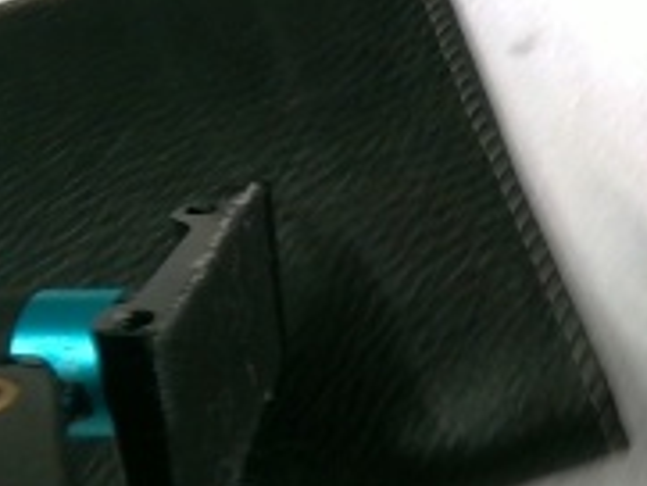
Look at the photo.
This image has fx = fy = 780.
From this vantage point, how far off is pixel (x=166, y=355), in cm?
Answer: 7.1 cm
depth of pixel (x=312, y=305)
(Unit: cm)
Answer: 11.6 cm
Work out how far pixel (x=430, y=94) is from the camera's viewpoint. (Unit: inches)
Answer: 5.4 in
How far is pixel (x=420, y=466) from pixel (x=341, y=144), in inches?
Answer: 2.2 in
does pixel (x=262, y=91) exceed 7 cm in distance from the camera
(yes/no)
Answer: yes
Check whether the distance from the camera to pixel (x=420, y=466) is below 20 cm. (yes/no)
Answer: yes
